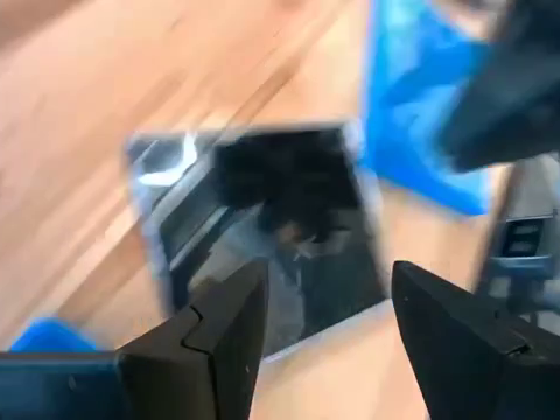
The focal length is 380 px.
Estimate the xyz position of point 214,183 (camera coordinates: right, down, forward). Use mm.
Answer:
(-35, -14, 208)

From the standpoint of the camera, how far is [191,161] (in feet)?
0.670

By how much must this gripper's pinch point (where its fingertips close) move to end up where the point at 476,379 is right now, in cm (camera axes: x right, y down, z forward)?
(1.8, 1.0, -4.5)

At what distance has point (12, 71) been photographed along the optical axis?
169 mm

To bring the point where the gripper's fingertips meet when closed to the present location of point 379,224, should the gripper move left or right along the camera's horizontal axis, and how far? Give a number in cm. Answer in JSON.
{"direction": "right", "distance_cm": 5.6}

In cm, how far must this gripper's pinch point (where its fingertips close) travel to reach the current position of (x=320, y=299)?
13.0

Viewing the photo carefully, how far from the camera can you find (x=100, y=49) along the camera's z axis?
19.0cm

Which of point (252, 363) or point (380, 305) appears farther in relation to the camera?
point (380, 305)

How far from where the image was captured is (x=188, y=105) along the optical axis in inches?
8.24

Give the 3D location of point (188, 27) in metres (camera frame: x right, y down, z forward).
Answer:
(-0.051, -0.103, 0.217)

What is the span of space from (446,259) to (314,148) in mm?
153

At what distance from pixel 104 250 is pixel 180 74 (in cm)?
10.2

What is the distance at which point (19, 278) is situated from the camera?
0.522ft

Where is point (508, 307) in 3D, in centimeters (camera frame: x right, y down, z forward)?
(18.1, 7.7, 28.6)

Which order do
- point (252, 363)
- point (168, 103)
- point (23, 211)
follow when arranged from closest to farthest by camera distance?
point (252, 363) < point (23, 211) < point (168, 103)

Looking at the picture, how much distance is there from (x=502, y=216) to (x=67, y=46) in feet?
1.234

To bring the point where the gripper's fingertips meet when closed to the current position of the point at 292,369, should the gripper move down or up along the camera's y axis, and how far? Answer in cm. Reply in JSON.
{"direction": "down", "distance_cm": 7.2}

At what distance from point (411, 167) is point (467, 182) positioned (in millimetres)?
66

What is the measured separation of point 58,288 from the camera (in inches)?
6.52

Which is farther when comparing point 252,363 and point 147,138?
point 147,138

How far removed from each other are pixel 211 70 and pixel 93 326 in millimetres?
147

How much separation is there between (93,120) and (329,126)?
0.475 feet

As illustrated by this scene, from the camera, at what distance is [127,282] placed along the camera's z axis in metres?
0.180

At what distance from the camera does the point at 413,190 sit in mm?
296

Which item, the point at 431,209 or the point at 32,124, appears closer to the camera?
the point at 32,124

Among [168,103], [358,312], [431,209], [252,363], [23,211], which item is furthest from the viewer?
[431,209]

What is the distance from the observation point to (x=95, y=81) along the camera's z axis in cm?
18.6
